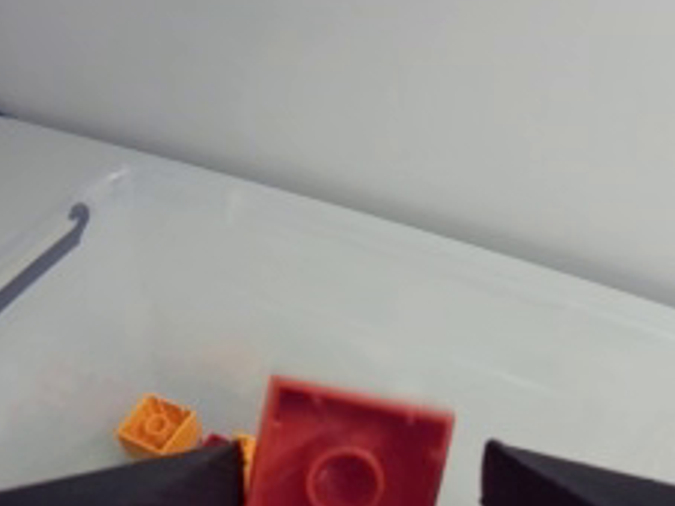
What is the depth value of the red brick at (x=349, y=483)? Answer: 4.7 in
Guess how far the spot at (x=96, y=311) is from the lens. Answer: 11.9 in
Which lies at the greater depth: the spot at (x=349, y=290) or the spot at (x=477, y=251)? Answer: The spot at (x=477, y=251)
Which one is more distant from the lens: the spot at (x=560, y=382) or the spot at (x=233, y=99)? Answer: The spot at (x=233, y=99)
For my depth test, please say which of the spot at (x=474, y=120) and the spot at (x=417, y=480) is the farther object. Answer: The spot at (x=474, y=120)
